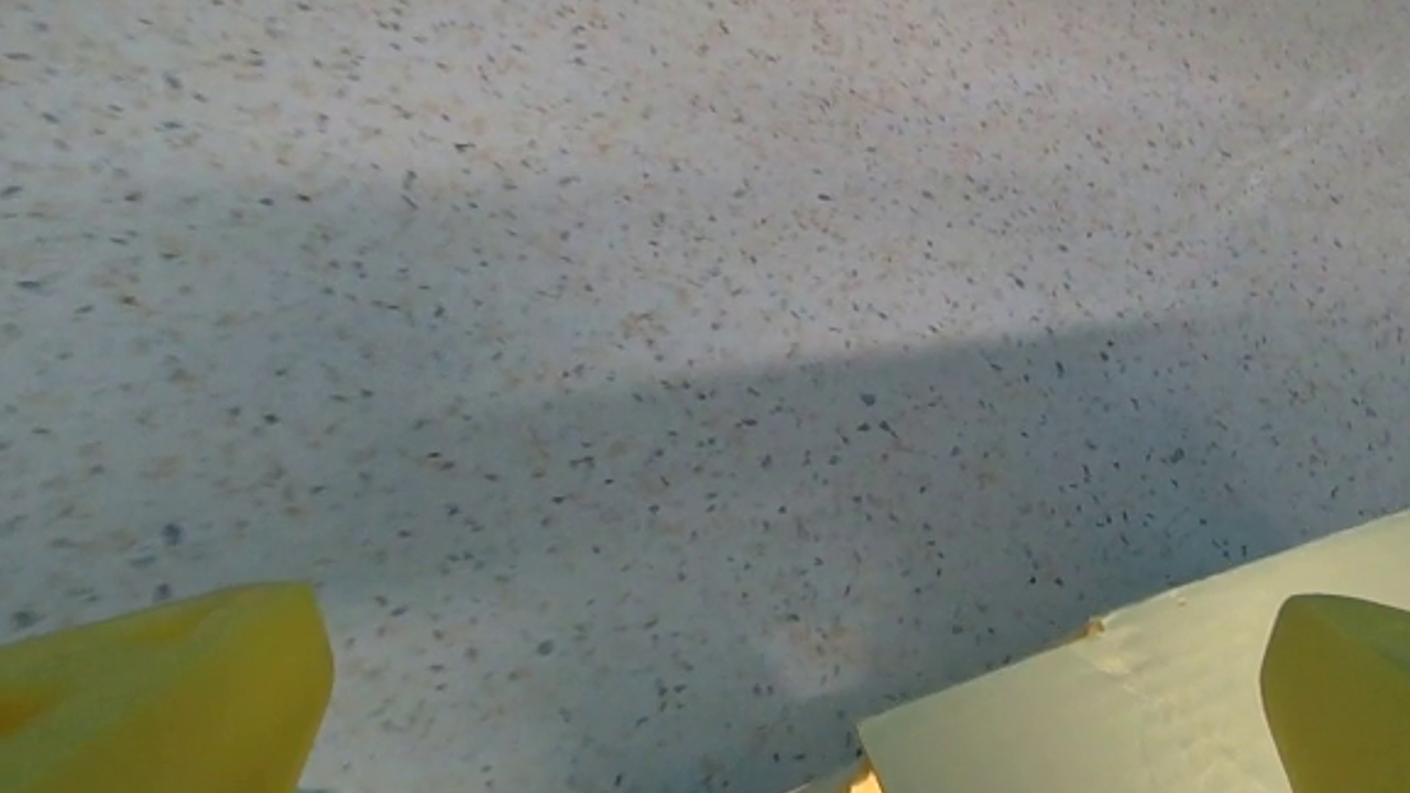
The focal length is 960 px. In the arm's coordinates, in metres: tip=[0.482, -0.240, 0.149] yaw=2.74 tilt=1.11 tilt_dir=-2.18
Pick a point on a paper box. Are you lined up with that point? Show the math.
Paper box: at (1115, 755)
Spot straight below the gripper: (551, 791)
Gap right in the picture ≈ 0.066 m
Gap up in the picture ≈ -0.001 m
Picture right, in the arm's axes = (cos(yaw), sin(yaw)) = (cos(2.74), sin(2.74)) = (-0.920, 0.391)
Picture up, in the arm's axes = (-sin(yaw), cos(yaw)) = (-0.391, -0.920)
Move = gap right · picture right + gap up · picture up = 0.066 · (-0.920, 0.391) + (-0.001) · (-0.391, -0.920) = (-0.060, 0.027) m
New position = tip + move = (0.482, -0.240) + (-0.060, 0.027) = (0.422, -0.213) m
Length of the move = √((-0.060)² + 0.027²) = 0.066 m
Lined up (within 0.02 m)? 0.066 ≥ 0.02, so no
